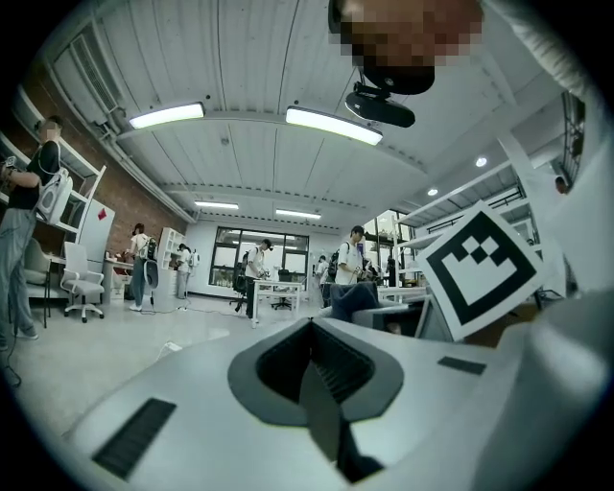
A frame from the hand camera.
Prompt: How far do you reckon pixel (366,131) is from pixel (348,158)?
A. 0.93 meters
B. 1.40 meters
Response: A

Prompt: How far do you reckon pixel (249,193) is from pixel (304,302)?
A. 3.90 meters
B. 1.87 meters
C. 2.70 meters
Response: A

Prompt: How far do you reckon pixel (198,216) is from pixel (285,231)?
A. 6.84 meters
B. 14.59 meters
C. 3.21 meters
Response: C

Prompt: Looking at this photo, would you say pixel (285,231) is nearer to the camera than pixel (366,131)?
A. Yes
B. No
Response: B

